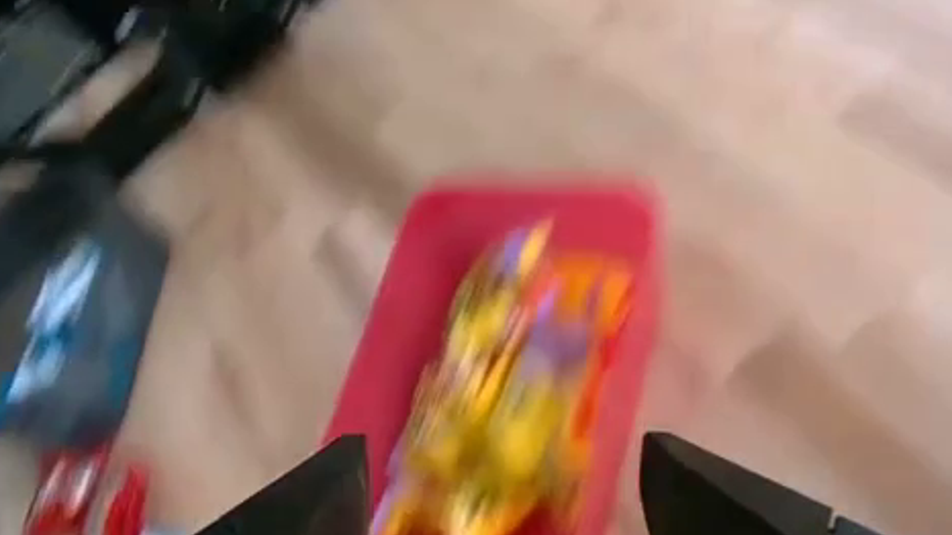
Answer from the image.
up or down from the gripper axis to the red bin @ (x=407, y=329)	down
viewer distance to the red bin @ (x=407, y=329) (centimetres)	34.4
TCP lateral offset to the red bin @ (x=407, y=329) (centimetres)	left by 3.4
